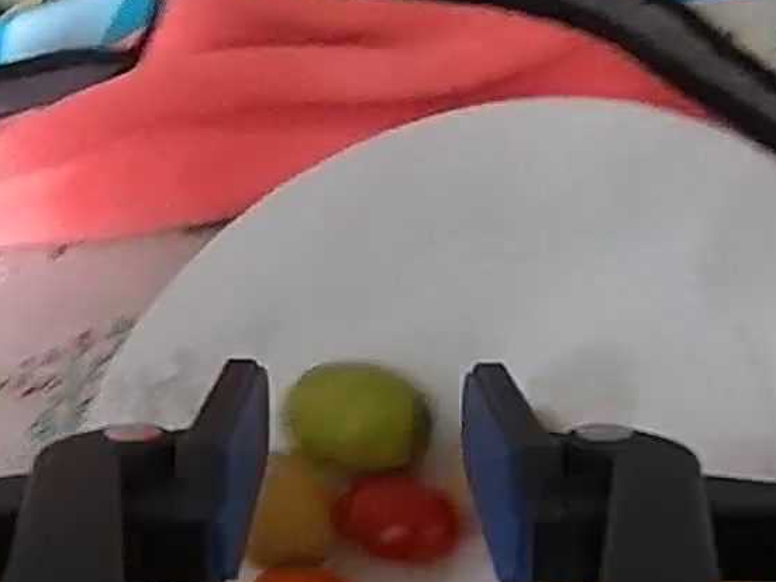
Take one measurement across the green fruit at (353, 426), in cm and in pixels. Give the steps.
True size ~ 2.3 cm
Edge pixels: (340, 465), (374, 365)
Size in the image = sqrt((374 - 340)**2 + (465 - 365)**2) = 106 px
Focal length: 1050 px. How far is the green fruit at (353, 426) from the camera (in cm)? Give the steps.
Distance from the camera = focal length * true size / size in the image = 1050 * 2.3 / 106 = 22.8 cm
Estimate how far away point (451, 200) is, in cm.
27.8
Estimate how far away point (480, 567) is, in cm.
21.2
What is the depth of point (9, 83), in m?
0.385
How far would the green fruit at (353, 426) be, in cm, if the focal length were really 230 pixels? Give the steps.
Distance from the camera = focal length * true size / size in the image = 230 * 2.3 / 106 = 5.0 cm
